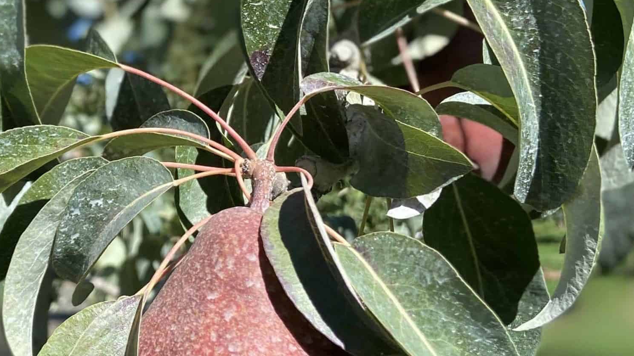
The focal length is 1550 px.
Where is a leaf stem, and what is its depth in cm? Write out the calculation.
Location: (197, 105)
Opposite edges: (118, 63), (274, 147)
Size in pixels = sqrt((274 - 118)^2 + (147 - 63)^2) = 177 px
Actual size ≈ 5.2 cm
Depth = focal length * actual size / size in pixels = 1550 * 5.2 / 177 = 45.5 cm
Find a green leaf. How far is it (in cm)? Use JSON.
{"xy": [450, 351], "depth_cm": 40.0}
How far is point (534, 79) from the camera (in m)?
0.42
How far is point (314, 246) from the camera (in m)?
0.42
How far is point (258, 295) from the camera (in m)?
0.42
